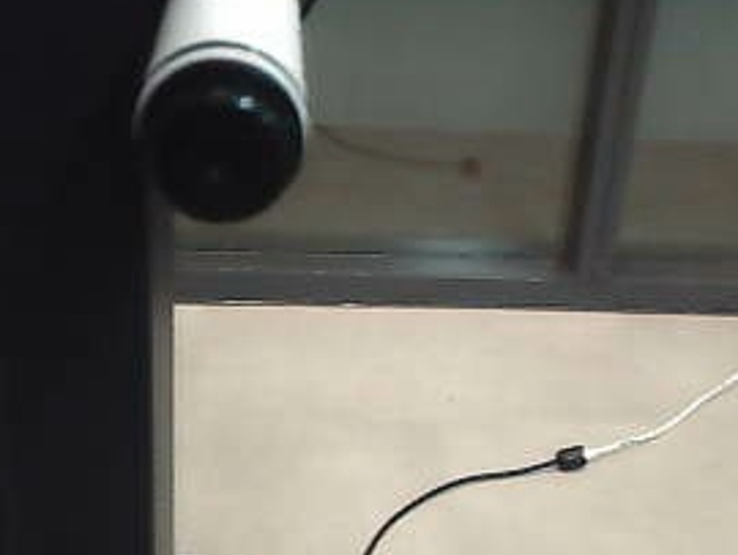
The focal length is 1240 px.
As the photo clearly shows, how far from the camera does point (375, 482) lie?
150.8cm

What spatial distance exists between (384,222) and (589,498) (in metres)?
0.513

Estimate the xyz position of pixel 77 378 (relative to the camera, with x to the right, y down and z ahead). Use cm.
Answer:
(-3.8, 1.3, 16.0)

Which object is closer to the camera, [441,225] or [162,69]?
[162,69]

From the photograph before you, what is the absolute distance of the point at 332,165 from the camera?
1.758 m

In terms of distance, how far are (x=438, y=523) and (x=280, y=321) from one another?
0.486 m

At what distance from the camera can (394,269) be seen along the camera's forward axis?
1838 millimetres

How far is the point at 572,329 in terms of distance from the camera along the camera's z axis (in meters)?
1.872

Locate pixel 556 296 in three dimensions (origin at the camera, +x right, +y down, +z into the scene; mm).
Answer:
(281, 29, 1863)

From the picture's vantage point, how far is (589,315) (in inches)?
75.44

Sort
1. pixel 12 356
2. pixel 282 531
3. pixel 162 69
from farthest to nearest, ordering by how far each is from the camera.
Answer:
pixel 282 531 > pixel 12 356 > pixel 162 69

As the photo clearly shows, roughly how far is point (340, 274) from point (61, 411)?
166.6 cm

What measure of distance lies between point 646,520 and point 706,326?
1.624ft

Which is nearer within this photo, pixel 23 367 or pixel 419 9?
pixel 23 367

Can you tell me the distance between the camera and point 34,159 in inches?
5.72

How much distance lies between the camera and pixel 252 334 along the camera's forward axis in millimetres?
1806

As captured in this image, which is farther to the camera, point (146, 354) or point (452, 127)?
point (452, 127)

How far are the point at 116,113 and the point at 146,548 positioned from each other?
65mm

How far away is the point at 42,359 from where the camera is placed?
6.24 inches

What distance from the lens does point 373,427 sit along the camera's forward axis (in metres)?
1.610

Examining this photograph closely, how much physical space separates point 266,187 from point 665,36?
164.7 cm

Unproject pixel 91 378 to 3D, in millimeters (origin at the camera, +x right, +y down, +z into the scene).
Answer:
(-36, 13, 160)

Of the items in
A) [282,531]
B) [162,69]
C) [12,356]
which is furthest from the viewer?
[282,531]
